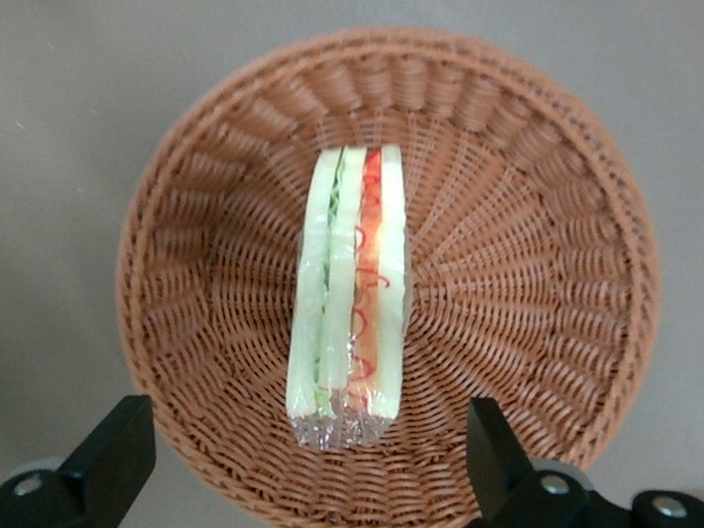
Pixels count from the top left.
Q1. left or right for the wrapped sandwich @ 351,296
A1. Right.

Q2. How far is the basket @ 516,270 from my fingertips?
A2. 7.6 in.

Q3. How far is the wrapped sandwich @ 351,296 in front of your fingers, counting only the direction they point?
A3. 3.1 in.

